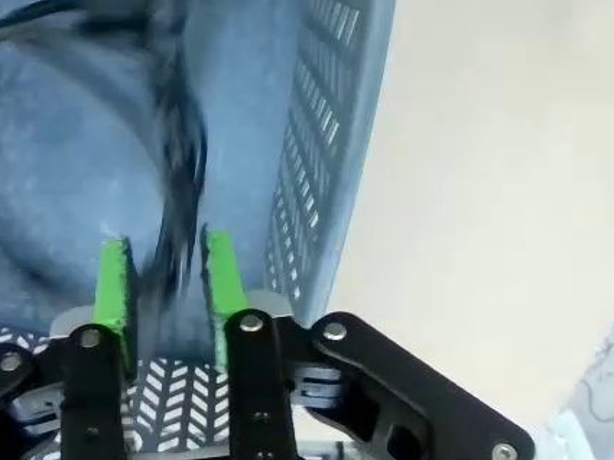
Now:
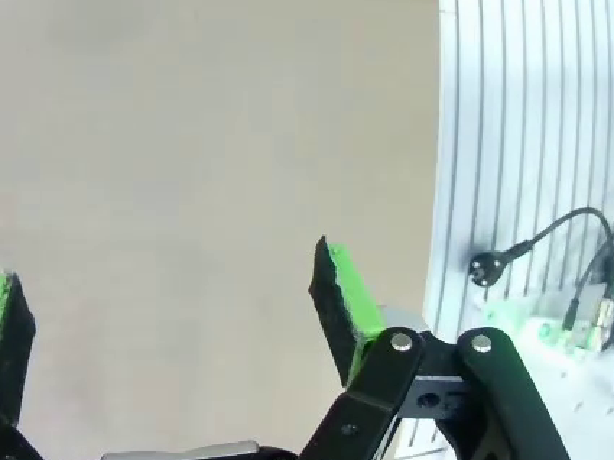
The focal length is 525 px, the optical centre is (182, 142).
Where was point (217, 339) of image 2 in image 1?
[584, 21]
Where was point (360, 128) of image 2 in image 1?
out of view
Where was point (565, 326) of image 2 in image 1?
out of view
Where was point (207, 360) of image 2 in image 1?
[572, 44]
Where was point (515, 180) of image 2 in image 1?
out of view
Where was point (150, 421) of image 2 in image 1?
[510, 110]
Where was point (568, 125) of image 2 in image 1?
out of view
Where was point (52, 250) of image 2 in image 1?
out of view
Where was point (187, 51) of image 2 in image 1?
out of view
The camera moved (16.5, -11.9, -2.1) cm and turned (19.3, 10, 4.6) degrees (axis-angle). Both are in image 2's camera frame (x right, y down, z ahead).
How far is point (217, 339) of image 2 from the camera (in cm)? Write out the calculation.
Match in image 1: (584, 21)
Lens distortion: too large to triangulate
Depth by eye ≈ 30.8 cm
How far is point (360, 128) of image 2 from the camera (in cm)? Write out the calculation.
Match in image 1: out of view, so can't triangulate
Depth by eye ≈ 30.5 cm
